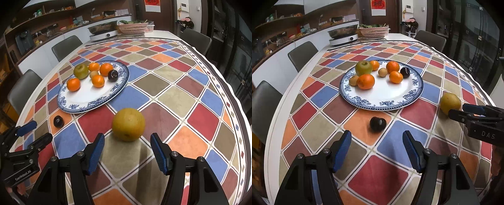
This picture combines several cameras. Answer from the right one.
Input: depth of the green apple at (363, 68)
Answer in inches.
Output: I'd estimate 9.1 in.
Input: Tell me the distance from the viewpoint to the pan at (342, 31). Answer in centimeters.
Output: Looks like 51.7 cm.
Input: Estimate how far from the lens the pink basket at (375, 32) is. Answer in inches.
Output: The pink basket at (375, 32) sits about 21.9 in away.
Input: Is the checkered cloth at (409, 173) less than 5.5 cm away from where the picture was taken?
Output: no
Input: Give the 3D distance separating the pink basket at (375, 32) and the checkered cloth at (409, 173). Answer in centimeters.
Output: About 78.4 cm apart.
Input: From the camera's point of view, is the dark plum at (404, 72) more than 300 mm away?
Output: no
